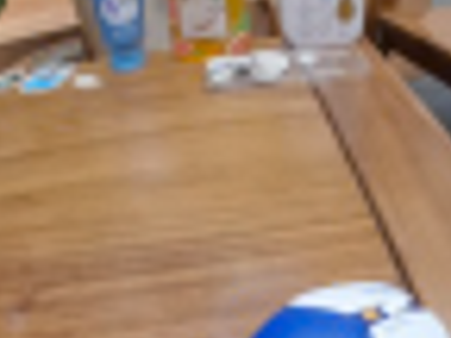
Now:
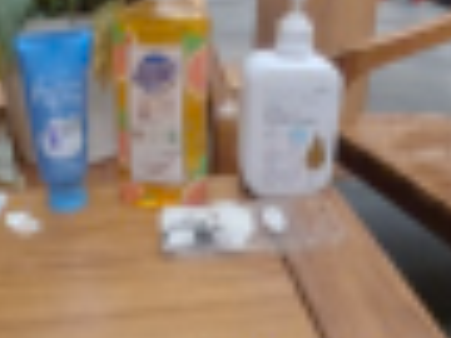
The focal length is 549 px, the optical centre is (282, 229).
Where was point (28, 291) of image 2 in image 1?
[88, 123]
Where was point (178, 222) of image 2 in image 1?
[221, 65]
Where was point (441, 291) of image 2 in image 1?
out of view
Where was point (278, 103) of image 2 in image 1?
out of view
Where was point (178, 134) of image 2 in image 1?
out of view
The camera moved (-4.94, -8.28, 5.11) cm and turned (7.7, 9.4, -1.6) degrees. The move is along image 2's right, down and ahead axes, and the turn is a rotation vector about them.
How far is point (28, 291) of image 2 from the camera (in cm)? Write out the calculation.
Match in image 1: (88, 123)
Lens distortion: too large to triangulate
Depth ≈ 36.8 cm
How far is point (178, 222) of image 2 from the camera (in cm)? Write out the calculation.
Match in image 1: (221, 65)
Lens distortion: too large to triangulate
Depth ≈ 44.6 cm
